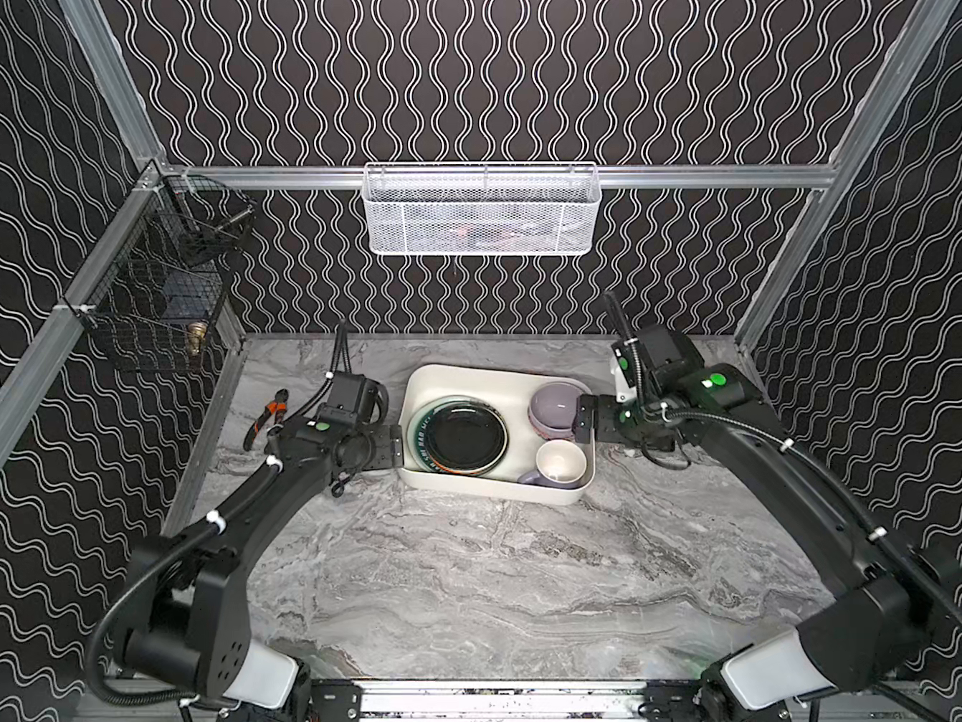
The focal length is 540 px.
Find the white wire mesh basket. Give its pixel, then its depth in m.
(547, 214), 0.963 m
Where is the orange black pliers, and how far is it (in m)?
(282, 393), 1.112 m
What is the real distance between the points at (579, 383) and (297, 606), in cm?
63.7
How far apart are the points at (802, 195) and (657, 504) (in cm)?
63.3
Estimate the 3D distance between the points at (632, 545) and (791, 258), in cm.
65.6
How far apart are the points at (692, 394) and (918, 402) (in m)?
0.488
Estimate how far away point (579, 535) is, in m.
0.929
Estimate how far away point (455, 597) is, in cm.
86.4
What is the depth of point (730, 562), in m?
0.903
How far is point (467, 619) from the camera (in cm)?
84.7
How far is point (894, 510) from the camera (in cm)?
81.5
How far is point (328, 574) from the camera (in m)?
0.889
